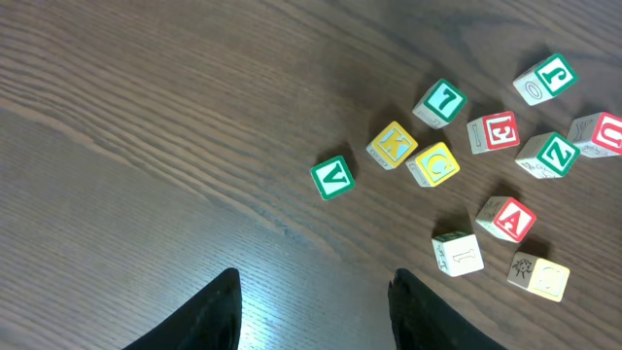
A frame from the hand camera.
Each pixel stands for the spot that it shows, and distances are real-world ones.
How far would I have to move to get from the spot at (x=299, y=258) to the spot at (x=364, y=315) in a straight line?
roughly 8.1 cm
Give the depth of the spot at (x=352, y=313) relative to the camera.
roughly 29.3 cm
Checking: how far is the spot at (x=587, y=85) from my camera right now?
roughly 30.6 cm
The spot at (x=223, y=185): more than 10 cm from the lens or not? Reply YES or NO.
YES
